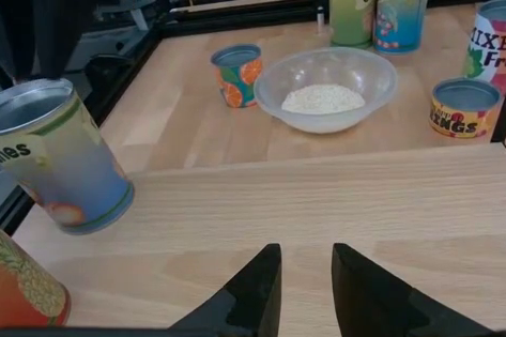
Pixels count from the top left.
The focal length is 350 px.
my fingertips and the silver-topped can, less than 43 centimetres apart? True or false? True.
